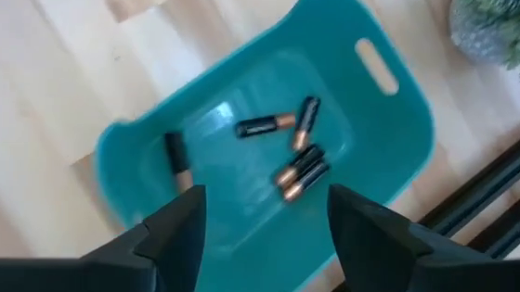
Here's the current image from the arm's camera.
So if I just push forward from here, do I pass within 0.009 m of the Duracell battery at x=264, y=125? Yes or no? No
